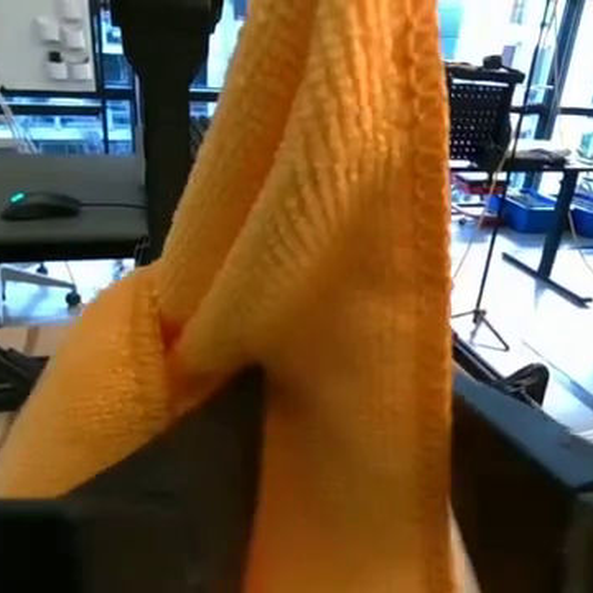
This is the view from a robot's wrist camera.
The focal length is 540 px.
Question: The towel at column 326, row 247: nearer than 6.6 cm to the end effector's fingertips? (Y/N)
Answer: Y.

